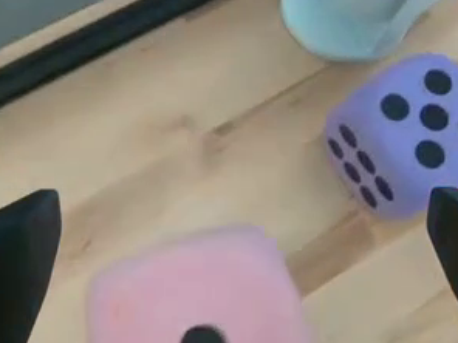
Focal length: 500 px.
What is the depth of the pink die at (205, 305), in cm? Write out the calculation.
Actual span ≈ 7.8 cm
Endpoints: (88, 305), (300, 305)
Span in pixels = 300 - 88 = 212 px
Distance from the camera = focal length × actual span / span in pixels = 500 × 7.8 / 212 = 18.4 cm
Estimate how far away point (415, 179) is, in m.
0.279
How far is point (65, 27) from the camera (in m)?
0.384
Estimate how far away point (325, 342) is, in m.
0.322
